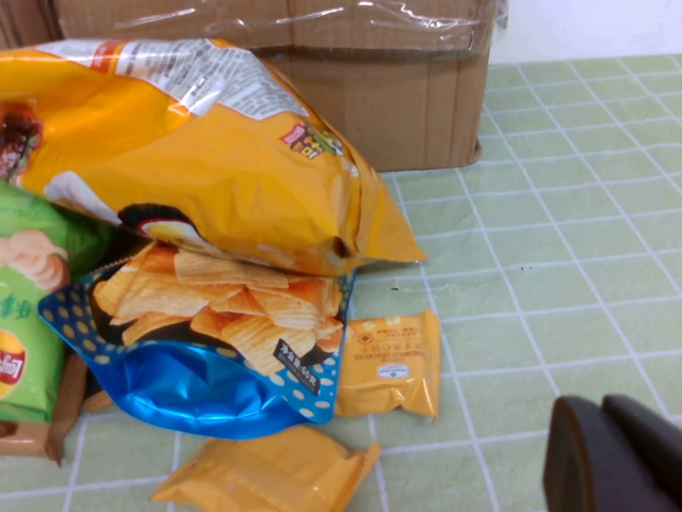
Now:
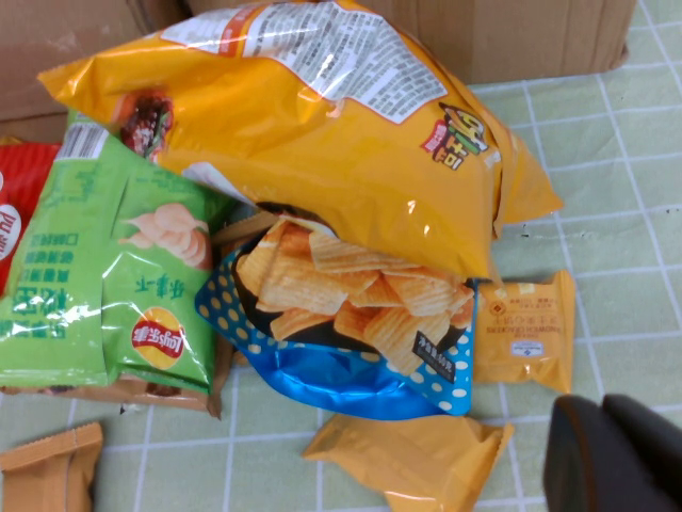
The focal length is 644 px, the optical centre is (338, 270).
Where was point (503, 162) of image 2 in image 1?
[361, 181]
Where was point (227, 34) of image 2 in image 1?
[101, 51]
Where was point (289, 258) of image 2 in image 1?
[150, 273]
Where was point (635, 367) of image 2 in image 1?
[500, 398]
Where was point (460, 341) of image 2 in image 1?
[327, 362]
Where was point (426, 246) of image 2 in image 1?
[281, 219]
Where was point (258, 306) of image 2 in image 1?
[112, 322]
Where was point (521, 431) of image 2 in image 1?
[390, 462]
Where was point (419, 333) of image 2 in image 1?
[281, 341]
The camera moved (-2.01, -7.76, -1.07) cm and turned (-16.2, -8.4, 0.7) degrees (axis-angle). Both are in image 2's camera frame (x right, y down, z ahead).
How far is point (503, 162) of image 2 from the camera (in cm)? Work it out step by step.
Same point in image 1: (361, 181)
Lens distortion: small
With the camera's turn undone = (361, 181) rotated by (16.2, 8.4, -0.7) degrees = (461, -22)
Parallax in y = -22 − 162 = -184 px
Pixels from centre = -22 − 270 = -292 px
Depth = (focal length × move down − pixels from centre × move ahead) ÷ parallax = (644 × (-7.76) − (-292) × (-1.07)) ÷ (-184) = (-4997.44 − 312.44) ÷ (-184) = -5309.88 ÷ (-184) = 28.9 cm
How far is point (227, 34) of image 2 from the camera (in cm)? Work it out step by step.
Same point in image 1: (101, 51)
Lens distortion: small
With the camera's turn undone = (101, 51) rotated by (16.2, 8.4, -0.7) degrees = (173, -161)
Parallax in y = -161 − 34 = -195 px
Pixels from centre = -161 − 270 = -431 px
Depth = (focal length × move down − pixels from centre × move ahead) ÷ parallax = (644 × (-7.76) − (-431) × (-1.07)) ÷ (-195) = (-4997.44 − 461.17) ÷ (-195) = -5458.61 ÷ (-195) = 28.0 cm
